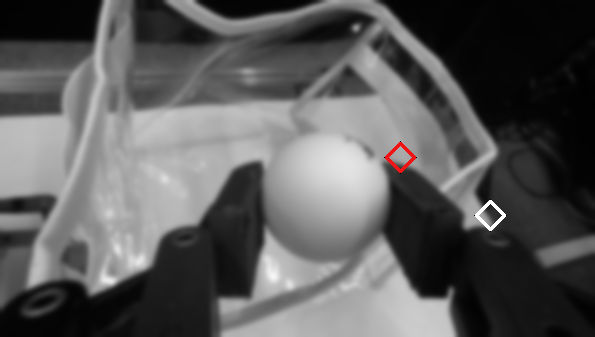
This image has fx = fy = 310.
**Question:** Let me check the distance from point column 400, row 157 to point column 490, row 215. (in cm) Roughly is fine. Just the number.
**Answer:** 104

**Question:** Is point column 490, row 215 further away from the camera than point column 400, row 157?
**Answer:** Yes.

